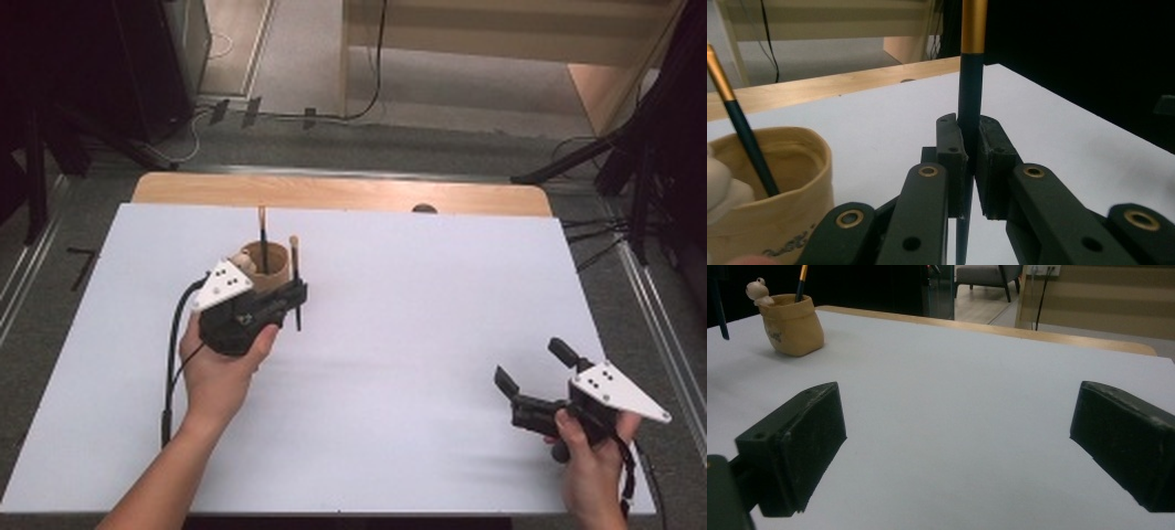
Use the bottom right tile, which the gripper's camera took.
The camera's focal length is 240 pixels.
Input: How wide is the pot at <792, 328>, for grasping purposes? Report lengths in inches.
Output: 3.1 inches.
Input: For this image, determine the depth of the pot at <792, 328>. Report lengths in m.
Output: 0.347 metres.
